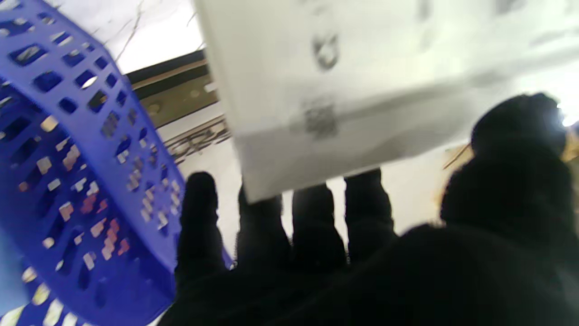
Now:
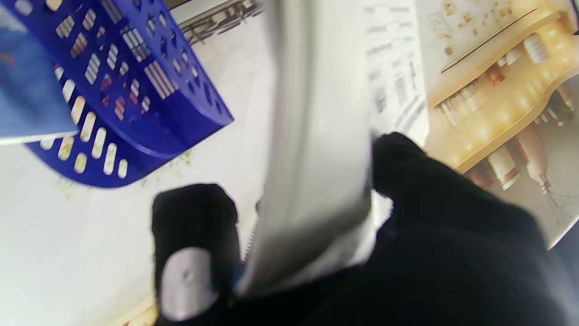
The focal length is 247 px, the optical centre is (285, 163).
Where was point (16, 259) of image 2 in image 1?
out of view
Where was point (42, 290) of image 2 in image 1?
out of view
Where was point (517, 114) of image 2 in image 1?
hidden
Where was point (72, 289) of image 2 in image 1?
out of view
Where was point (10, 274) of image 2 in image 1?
out of view
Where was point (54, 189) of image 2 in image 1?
out of view
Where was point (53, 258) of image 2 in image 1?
out of view
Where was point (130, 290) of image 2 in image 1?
out of view
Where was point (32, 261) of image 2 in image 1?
out of view
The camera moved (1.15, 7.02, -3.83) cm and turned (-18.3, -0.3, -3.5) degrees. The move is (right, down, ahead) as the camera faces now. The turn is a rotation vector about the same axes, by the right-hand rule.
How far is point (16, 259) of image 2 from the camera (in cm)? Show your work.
In image 1: out of view, so can't triangulate
Depth ≈ 41.5 cm
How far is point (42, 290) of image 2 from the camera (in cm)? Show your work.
In image 1: out of view, so can't triangulate
Depth ≈ 43.6 cm
